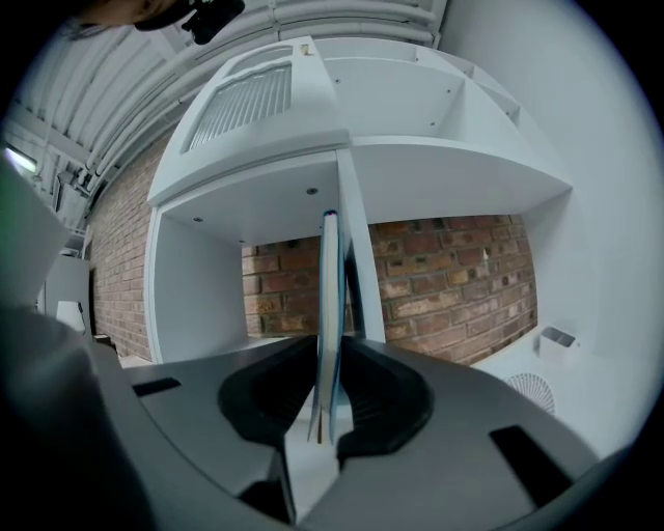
Can you tell how far the spot at (389, 184) is from the camera in inches? about 8.5 inches
Taking depth into account, what's the distance between the brick wall at (446, 270) and the spot at (315, 120) in inches? about 19.3 inches
When you look at this picture and think about how far things are from the camera, which would you say is nearer, the brick wall at (446, 270) or the spot at (315, 120)? the spot at (315, 120)
Which of the two, the spot at (443, 320) or the spot at (295, 133), is further from the camera? the spot at (443, 320)
If you measured straight from the spot at (389, 184) to the spot at (289, 299) with a ruler, what would you get in inches? about 14.6 inches
Quick one: the spot at (289, 299) or the spot at (246, 159), which is farther out from the camera? the spot at (289, 299)
What depth does the camera see the spot at (225, 199) at in inches? about 6.7 inches
